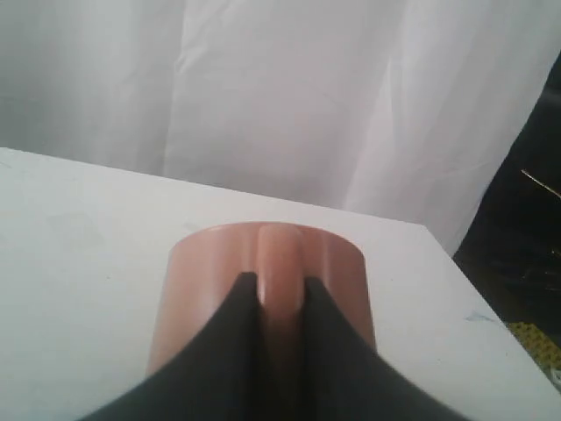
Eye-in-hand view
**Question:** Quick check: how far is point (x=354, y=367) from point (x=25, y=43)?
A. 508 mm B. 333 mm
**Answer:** A

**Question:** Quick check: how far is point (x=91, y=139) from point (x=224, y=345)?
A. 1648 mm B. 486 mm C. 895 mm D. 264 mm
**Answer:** B

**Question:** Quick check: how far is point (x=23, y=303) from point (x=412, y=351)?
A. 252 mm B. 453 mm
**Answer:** A

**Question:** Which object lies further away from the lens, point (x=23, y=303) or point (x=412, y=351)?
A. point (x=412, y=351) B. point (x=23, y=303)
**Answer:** A

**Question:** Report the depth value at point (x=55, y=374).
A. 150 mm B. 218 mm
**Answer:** B

